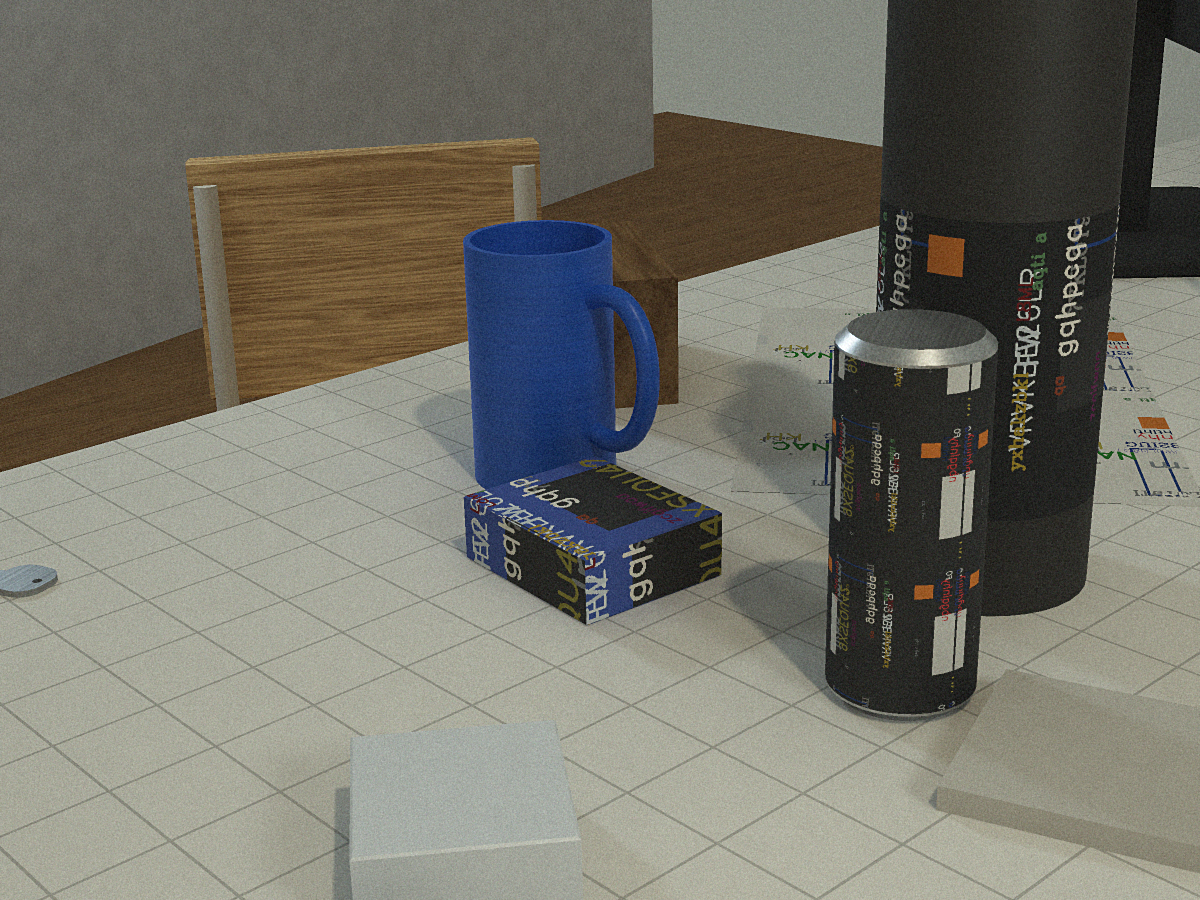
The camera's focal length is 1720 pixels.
The depth of the mug at x=549, y=349 is 75.8 cm.
From the lens, the can at x=908, y=511 is about 56.1 cm away.
The can at x=908, y=511 and the box at x=463, y=815 sit about 17.6 cm from each other.
The photo places the box at x=463, y=815 at a depth of 49.5 cm.
Taking depth into account, the spot at pixel x=1073, y=763 and the mug at x=549, y=349 are 30.7 cm apart.
The distance between the lens and the spot at pixel x=1122, y=185 is 116.6 cm.
The distance from the camera to the spot at pixel x=512, y=26 is 518.4 cm.
The estimated depth of the spot at pixel x=566, y=126 from the camera is 551.9 cm.
